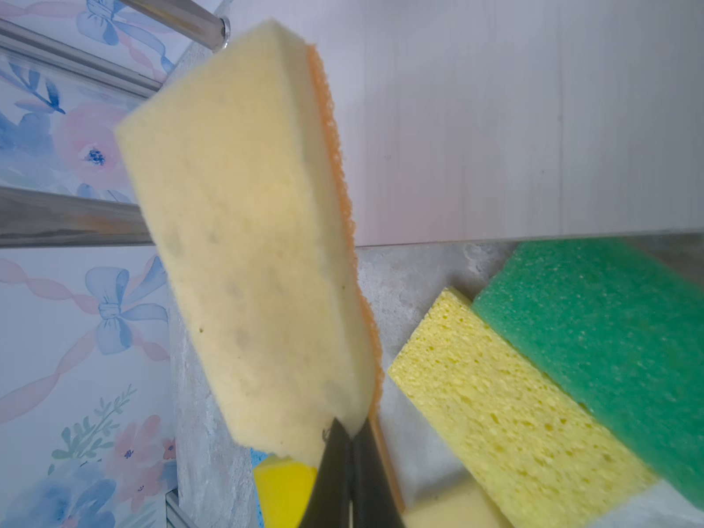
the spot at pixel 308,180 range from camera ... 7cm
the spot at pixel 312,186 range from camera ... 7cm
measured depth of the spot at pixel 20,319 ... 43cm
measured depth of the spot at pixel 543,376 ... 16cm
